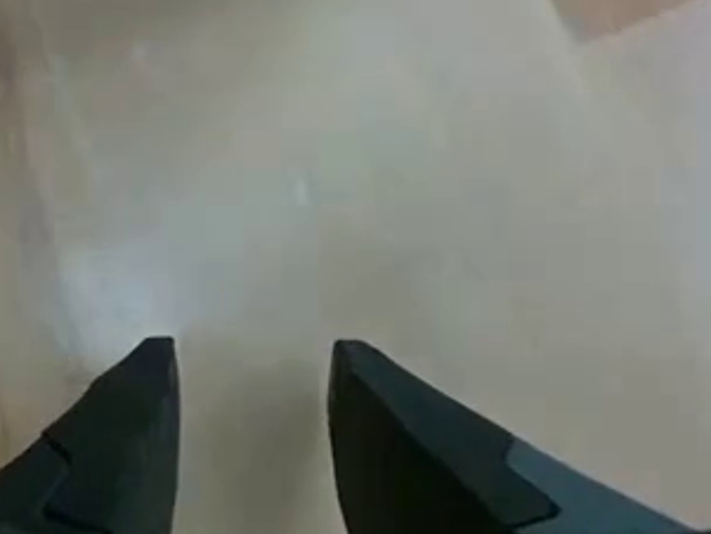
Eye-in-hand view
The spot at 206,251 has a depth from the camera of 12.0 cm.
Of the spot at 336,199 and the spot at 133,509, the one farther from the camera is the spot at 336,199.
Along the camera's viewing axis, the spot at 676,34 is 12.6 cm out.
